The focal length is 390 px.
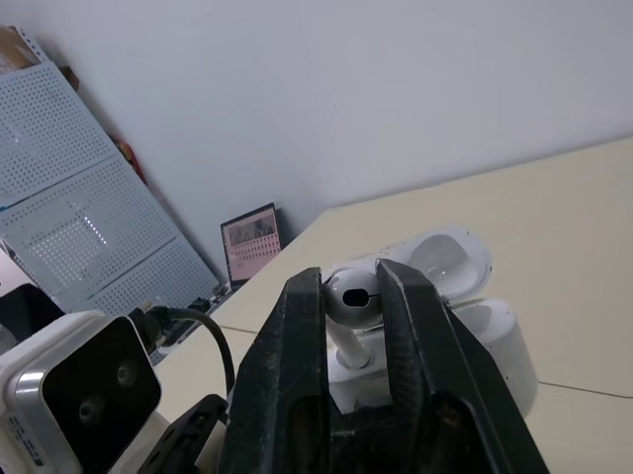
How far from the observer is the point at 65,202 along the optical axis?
1.223m

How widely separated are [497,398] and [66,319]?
0.146 meters

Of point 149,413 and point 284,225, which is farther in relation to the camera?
point 284,225

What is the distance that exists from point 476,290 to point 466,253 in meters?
0.010

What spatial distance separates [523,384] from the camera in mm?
94

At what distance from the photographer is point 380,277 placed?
0.093 meters

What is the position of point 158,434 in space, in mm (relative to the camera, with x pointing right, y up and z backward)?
(-64, -79, -154)

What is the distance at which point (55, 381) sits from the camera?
0.118 metres

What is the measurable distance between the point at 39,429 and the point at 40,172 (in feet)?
4.434

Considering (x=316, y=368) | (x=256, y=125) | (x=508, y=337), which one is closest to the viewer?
(x=316, y=368)

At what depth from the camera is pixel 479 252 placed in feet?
0.339

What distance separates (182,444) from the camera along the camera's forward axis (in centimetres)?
14.4

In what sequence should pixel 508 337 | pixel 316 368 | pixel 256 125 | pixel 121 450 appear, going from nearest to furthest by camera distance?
pixel 316 368 < pixel 508 337 < pixel 121 450 < pixel 256 125

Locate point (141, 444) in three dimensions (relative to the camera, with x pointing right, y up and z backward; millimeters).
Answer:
(-67, -79, -146)

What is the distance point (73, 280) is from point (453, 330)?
140.8 cm

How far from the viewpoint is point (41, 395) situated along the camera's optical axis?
11.3 cm

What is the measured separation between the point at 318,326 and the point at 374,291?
1.07 inches

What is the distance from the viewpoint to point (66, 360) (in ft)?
0.405

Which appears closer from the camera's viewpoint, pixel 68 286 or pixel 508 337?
pixel 508 337

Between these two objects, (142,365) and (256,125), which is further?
(256,125)

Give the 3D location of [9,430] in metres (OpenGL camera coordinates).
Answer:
(-0.091, -0.056, -0.112)

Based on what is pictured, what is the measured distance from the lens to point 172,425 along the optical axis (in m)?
0.156

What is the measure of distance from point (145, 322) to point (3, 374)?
0.058 meters
